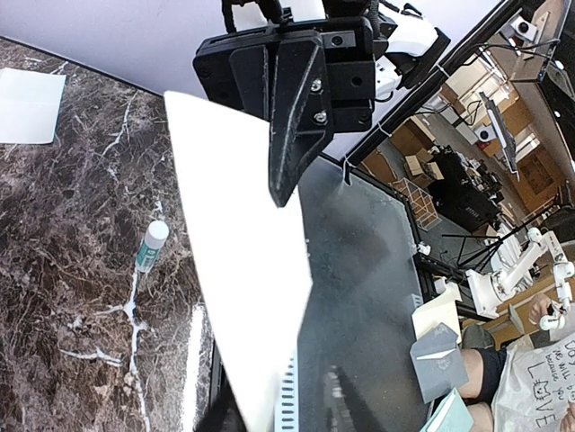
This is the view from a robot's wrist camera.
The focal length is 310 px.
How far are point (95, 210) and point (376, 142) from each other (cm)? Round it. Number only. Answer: 62
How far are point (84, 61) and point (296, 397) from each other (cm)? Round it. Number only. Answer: 76
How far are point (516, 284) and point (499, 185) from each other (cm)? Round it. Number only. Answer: 318
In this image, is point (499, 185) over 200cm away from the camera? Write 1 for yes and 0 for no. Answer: 1
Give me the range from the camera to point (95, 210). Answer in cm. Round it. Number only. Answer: 37
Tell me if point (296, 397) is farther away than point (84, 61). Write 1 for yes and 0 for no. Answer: 0
